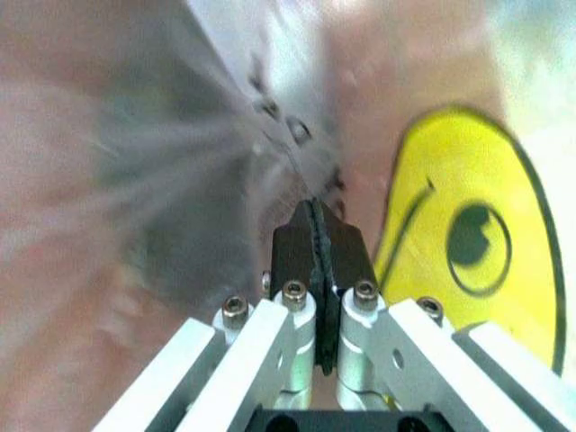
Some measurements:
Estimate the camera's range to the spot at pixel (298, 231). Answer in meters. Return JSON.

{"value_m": 0.119}

